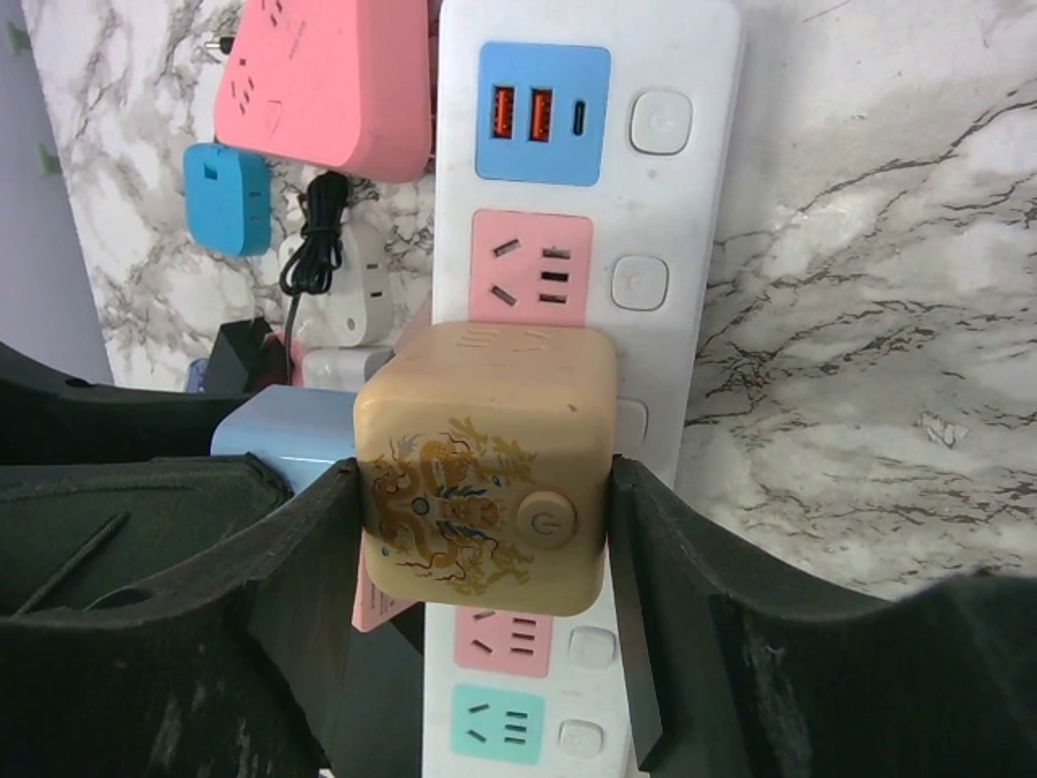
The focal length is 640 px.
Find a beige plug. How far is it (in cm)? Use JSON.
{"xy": [488, 425], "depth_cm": 13.2}
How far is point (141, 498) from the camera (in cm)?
15.1
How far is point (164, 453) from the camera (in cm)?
20.2
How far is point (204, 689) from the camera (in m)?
0.064
